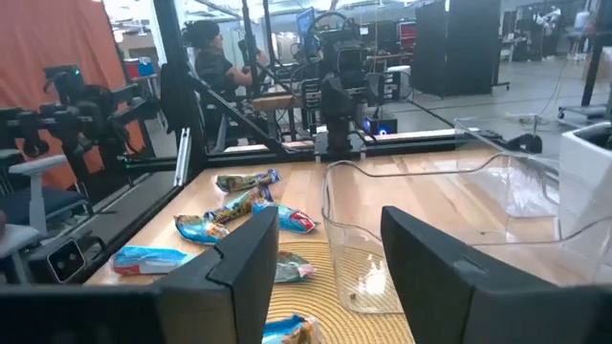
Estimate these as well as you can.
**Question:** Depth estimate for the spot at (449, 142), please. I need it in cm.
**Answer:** Roughly 73.6 centimetres.

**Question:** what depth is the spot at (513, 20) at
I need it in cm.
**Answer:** The depth is 473.5 centimetres.

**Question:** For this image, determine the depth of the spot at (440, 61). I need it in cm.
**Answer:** The camera is 515.8 centimetres from the spot at (440, 61).

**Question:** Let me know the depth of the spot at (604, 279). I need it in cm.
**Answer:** It's roughly 30.5 centimetres from the lens.

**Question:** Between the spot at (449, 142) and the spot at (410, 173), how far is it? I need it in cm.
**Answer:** I'd say 18.8 centimetres.

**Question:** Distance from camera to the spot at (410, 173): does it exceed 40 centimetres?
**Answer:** Yes

